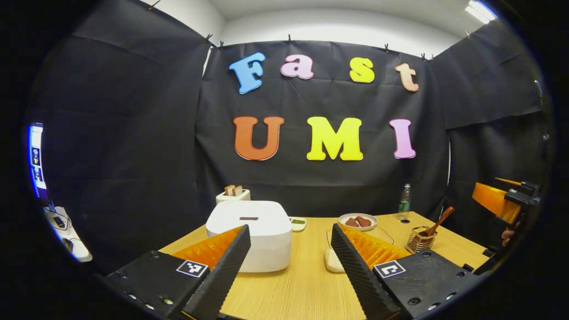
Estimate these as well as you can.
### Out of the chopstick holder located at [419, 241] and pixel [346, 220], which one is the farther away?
Pixel [346, 220] is further.

